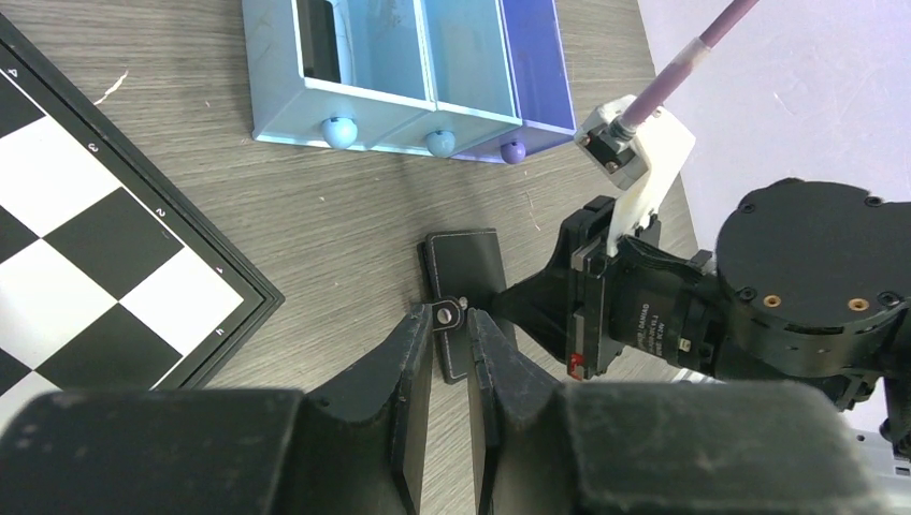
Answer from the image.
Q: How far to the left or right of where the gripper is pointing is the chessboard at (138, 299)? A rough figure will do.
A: left by 13 cm
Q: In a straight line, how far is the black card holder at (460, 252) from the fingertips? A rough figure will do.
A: around 19 cm
